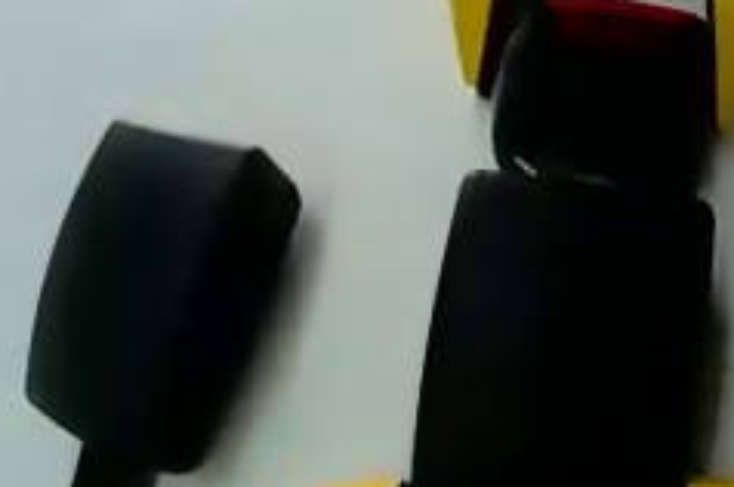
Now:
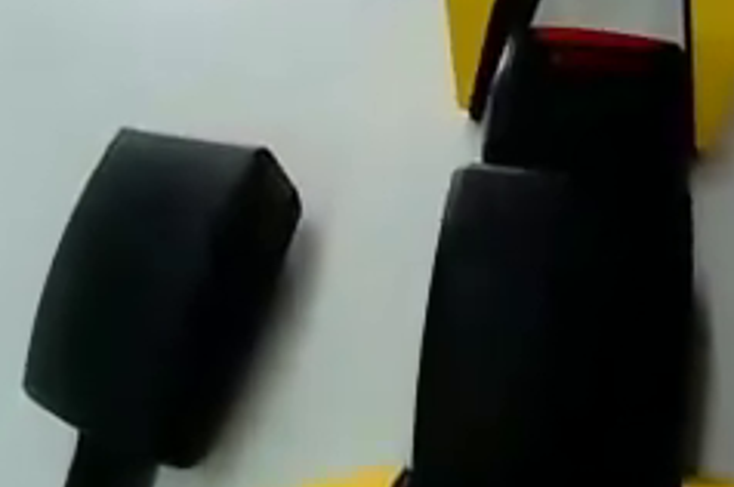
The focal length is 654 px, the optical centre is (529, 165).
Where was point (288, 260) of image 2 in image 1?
[288, 258]
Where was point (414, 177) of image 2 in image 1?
[420, 157]
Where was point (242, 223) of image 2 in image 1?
[236, 226]
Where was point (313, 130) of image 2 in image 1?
[317, 105]
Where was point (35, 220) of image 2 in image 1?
[38, 202]
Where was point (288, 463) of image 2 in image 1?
[288, 465]
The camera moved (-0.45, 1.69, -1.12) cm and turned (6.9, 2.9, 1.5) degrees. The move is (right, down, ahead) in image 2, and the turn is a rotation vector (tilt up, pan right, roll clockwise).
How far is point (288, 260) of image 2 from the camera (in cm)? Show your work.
Match in image 1: (288, 258)
Lens distortion: too large to triangulate
Estimated depth ≈ 15.2 cm
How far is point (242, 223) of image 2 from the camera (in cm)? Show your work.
Match in image 1: (236, 226)
Lens distortion: too large to triangulate
Estimated depth ≈ 13.2 cm
